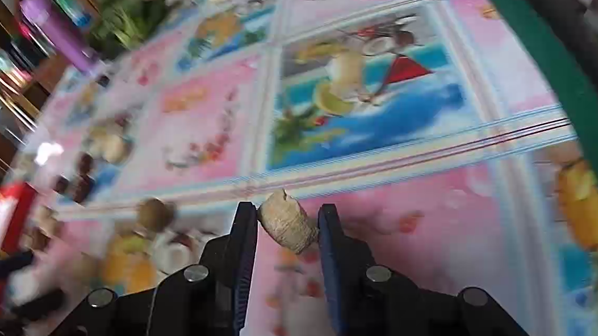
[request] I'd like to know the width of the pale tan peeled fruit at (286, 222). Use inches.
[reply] Just about 0.6 inches.
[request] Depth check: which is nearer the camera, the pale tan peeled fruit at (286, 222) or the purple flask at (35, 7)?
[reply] That's the pale tan peeled fruit.
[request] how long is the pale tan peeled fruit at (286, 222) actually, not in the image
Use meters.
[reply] 0.024 meters, roughly.
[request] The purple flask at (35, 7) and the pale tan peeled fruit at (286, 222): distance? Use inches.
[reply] Around 27.5 inches, point to point.
